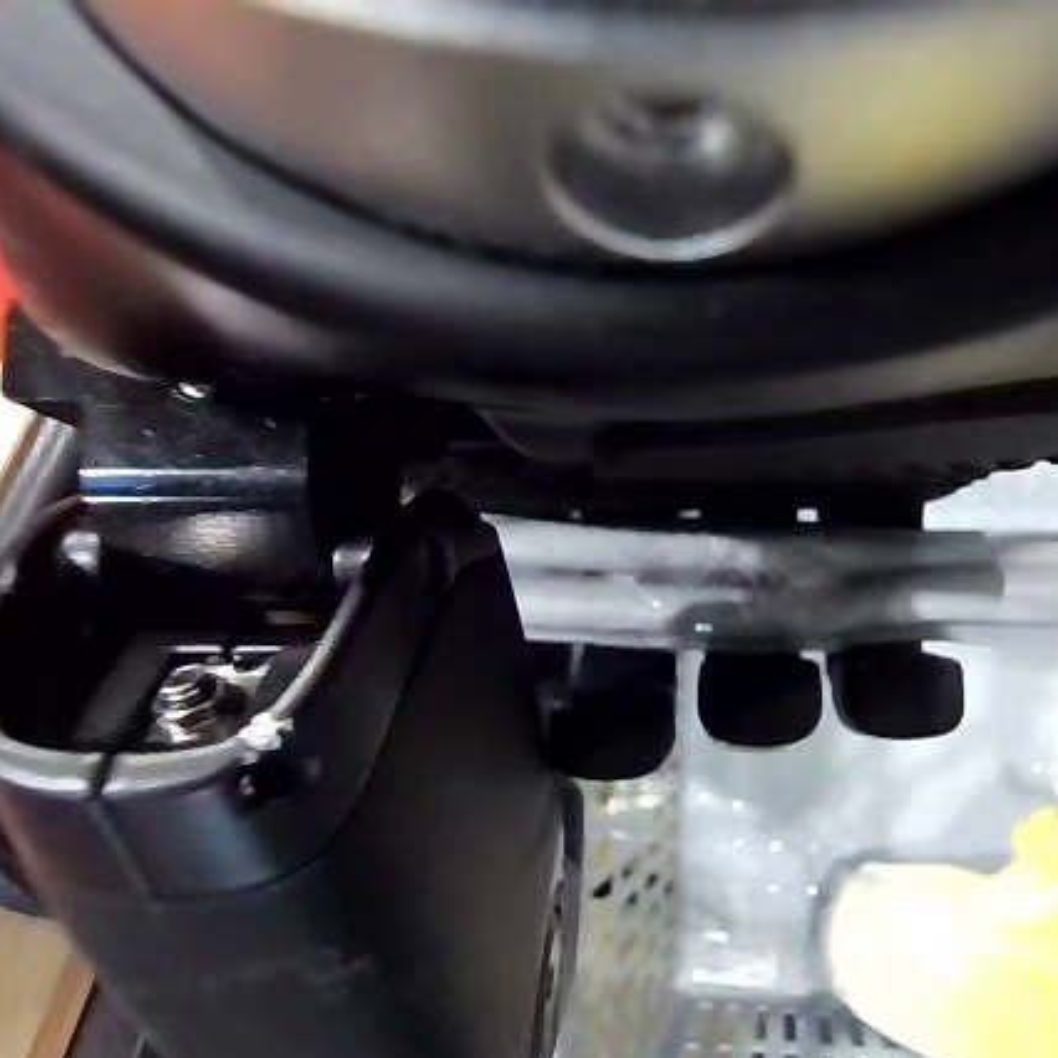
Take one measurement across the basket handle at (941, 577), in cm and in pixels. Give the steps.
True size ≈ 1.4 cm
Opposite edges: (940, 638), (942, 531)
Size in the image = sqrt((942 - 940)^2 + (638 - 531)^2) = 107 px
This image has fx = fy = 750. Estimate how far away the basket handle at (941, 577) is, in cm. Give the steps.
Depth = focal length * true size / size in the image = 750 * 1.4 / 107 = 9.8 cm
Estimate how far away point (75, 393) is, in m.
0.063
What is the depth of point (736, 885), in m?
0.334
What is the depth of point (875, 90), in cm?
4.3
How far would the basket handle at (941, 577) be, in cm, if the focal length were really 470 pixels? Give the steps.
Depth = focal length * true size / size in the image = 470 * 1.4 / 107 = 6.1 cm
